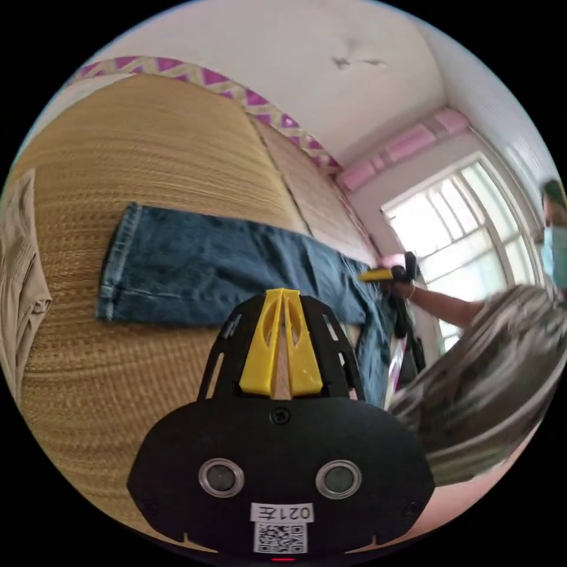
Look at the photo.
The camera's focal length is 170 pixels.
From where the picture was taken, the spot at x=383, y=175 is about 6 feet away.
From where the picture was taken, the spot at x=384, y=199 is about 6 feet away.
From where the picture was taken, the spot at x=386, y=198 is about 6 feet away.
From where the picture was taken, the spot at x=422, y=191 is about 5 feet away.
